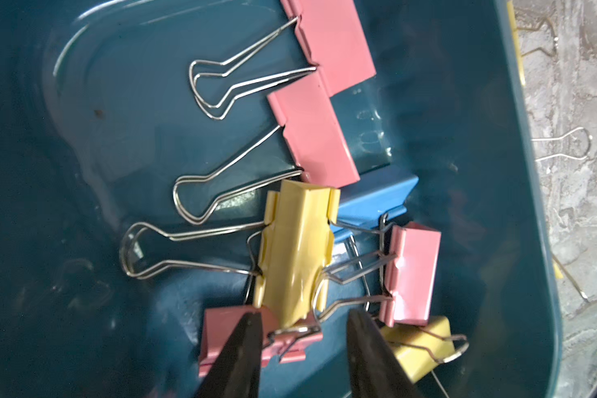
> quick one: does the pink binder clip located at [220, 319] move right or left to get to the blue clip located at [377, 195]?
right
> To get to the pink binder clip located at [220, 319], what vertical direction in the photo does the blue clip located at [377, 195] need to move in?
down
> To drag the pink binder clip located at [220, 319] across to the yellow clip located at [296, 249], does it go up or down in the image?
up
